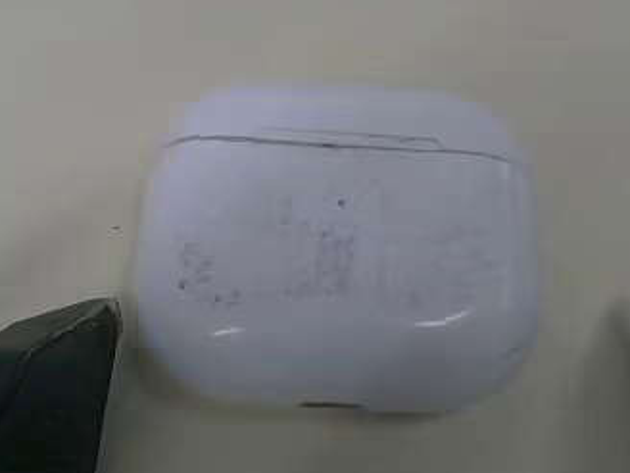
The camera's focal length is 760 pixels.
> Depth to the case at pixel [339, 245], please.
Roughly 8.9cm.
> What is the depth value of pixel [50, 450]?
Roughly 7.5cm.
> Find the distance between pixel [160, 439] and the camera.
Roughly 10.0cm.
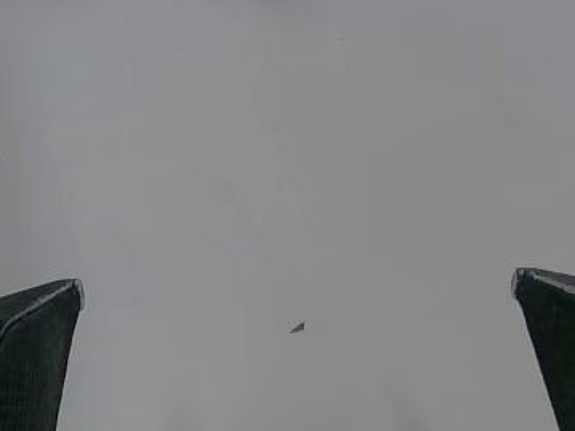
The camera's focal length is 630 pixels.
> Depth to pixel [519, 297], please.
Roughly 10.4cm.
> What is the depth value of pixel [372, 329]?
Roughly 24.9cm.
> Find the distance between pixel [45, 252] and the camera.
Roughly 25.3cm.
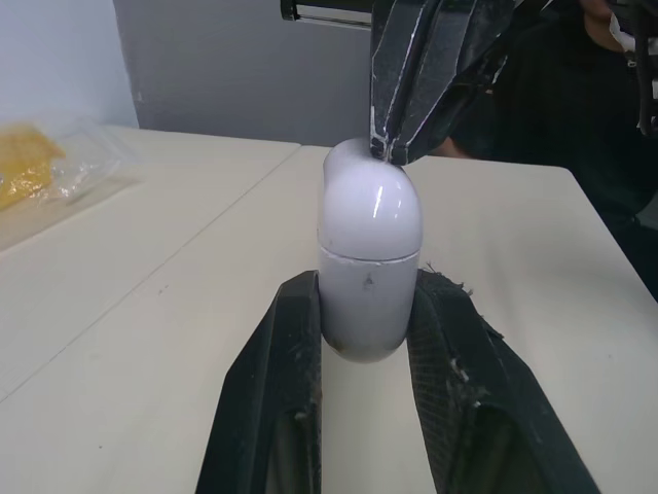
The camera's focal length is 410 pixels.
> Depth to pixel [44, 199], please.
Roughly 43.0cm.
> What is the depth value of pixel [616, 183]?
Roughly 80.3cm.
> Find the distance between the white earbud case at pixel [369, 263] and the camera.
Roughly 7.2cm.
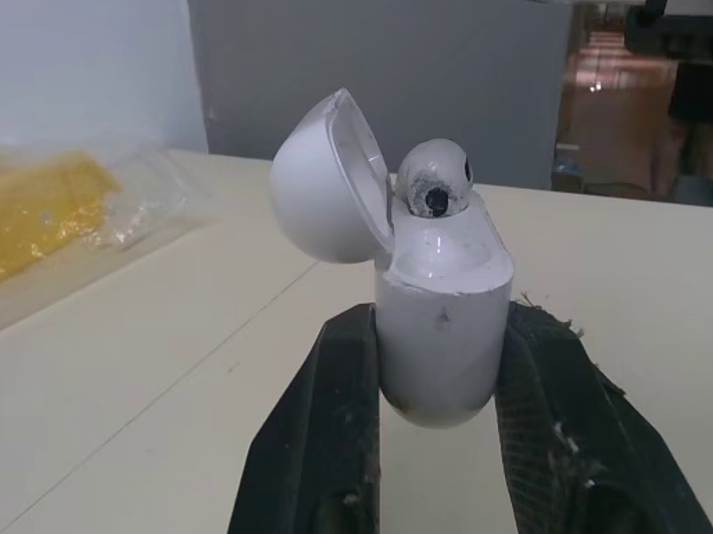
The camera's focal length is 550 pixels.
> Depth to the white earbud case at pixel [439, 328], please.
Roughly 7.6cm.
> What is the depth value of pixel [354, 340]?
Roughly 7.9cm.
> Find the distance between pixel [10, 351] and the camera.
Roughly 35.1cm.
